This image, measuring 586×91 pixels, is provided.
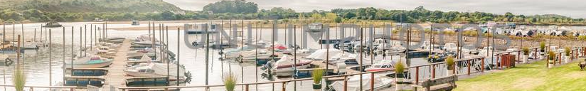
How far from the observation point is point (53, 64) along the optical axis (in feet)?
209

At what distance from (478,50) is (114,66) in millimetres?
36208

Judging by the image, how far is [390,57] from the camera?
66.9 metres

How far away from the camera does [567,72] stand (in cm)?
2167

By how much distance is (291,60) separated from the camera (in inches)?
1947

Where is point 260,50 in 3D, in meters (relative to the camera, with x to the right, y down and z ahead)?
(-3.46, 0.58, 66.09)

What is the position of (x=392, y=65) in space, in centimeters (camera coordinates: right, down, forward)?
(804, 157, 4740)

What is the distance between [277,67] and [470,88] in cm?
3053

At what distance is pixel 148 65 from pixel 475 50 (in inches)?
1381

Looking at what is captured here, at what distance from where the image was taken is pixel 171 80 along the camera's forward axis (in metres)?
42.9

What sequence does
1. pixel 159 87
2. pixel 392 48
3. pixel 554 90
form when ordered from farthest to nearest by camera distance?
pixel 392 48 → pixel 554 90 → pixel 159 87

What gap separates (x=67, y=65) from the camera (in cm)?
5323

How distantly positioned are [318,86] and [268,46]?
201ft

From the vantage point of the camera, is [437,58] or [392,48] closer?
[437,58]

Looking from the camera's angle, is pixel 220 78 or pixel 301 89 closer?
pixel 301 89

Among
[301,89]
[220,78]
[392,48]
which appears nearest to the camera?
[301,89]

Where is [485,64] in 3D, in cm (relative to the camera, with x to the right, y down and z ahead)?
(1670, 165, 5059)

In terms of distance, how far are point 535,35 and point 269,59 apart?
38015 millimetres

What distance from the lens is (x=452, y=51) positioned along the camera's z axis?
61.4 meters

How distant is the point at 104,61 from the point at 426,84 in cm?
4106

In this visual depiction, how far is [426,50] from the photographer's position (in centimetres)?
6910

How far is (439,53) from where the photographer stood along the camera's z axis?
206 feet

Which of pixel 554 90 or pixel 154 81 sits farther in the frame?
pixel 154 81
